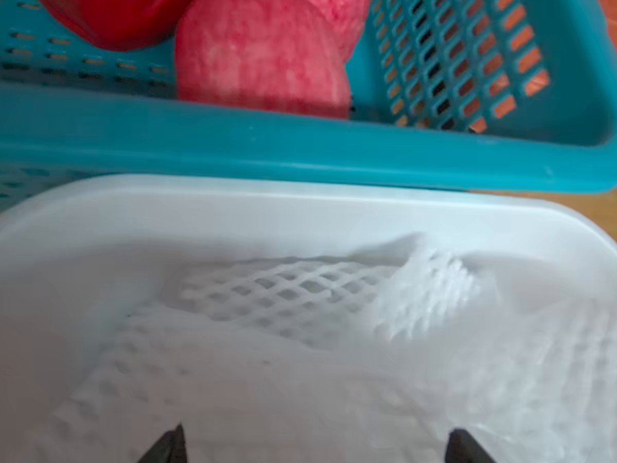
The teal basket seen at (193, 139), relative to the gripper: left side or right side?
left
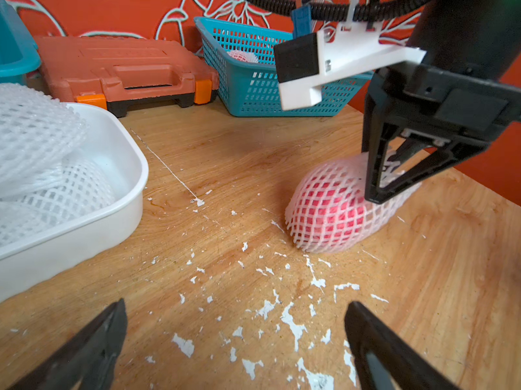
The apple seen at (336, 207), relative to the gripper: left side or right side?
right
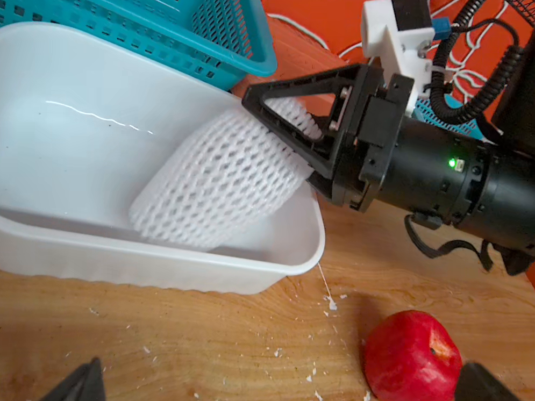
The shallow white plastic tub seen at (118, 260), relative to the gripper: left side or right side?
left
